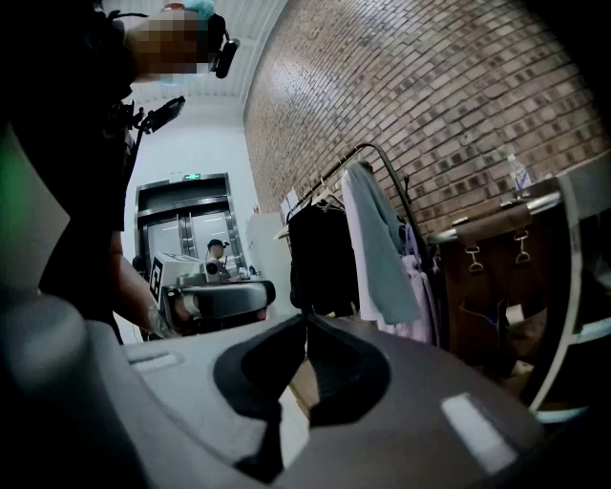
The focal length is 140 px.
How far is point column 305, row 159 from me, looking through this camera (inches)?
~50.5in
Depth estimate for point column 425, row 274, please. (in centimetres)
~42.7cm
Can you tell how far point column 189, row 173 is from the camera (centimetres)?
~230.6cm
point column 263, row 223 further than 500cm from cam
no
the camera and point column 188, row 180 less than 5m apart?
yes
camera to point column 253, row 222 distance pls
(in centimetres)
~187.7cm
